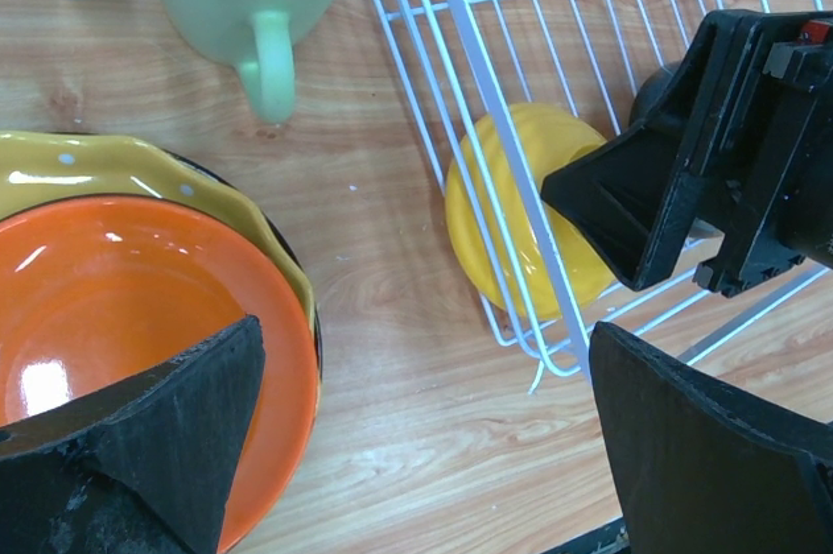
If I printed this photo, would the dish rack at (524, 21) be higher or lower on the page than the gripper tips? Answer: higher
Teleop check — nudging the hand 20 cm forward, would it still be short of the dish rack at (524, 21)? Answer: yes
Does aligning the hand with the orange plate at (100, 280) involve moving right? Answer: no
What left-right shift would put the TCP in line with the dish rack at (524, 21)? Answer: right by 6.2 cm
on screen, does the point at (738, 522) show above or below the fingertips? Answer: below
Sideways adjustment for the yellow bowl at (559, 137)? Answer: right by 6.8 cm
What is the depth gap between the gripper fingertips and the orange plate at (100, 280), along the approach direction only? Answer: 5.6 cm
